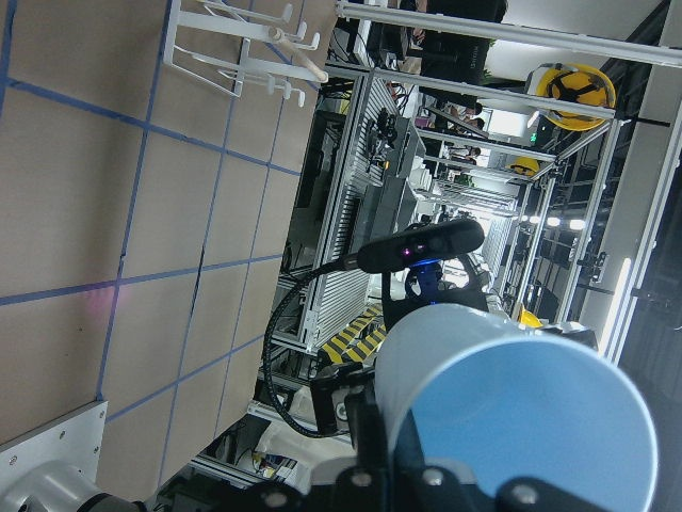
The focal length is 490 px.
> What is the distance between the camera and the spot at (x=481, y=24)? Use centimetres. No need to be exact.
124 cm
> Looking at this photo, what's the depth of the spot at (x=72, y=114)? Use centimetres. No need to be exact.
60 cm
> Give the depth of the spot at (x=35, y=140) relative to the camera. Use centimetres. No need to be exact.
55 cm
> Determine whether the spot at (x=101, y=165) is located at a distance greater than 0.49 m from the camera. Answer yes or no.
yes
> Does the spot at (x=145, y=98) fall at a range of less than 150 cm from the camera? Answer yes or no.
yes
